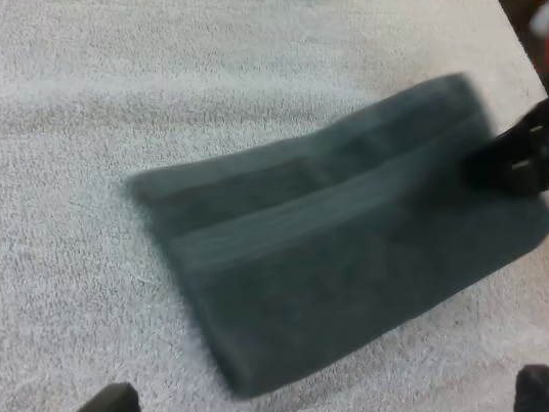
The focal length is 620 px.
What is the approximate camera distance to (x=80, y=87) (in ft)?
1.26

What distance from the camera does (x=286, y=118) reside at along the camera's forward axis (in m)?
0.46

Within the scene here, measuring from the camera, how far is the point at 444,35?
0.60 m

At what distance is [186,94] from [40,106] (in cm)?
9.5

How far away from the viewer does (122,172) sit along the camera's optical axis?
14.88 inches

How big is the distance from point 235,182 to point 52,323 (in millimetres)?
147

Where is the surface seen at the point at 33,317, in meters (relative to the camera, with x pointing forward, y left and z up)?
(0.323, 0.123, -0.057)

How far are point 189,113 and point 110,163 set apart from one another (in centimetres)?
7.0

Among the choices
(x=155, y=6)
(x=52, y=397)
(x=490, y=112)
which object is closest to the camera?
(x=52, y=397)

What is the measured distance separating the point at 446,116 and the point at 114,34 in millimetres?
282

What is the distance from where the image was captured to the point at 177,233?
381mm

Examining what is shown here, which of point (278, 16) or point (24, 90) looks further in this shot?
point (278, 16)

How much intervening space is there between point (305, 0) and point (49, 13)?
0.693ft

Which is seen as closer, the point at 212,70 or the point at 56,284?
the point at 56,284

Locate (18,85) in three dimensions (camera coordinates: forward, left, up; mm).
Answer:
(366, 145, 68)

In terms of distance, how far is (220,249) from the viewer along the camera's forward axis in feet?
1.28

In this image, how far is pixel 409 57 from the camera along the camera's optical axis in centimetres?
56.1

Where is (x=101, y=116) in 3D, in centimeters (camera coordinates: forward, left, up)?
(38.5, 10.4, 5.4)

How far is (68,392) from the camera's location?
0.32m

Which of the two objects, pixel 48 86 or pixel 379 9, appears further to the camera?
pixel 379 9

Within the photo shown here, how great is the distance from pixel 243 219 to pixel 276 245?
0.091 feet

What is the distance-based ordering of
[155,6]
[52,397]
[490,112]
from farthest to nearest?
[490,112], [155,6], [52,397]

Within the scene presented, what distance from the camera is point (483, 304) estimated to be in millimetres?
493
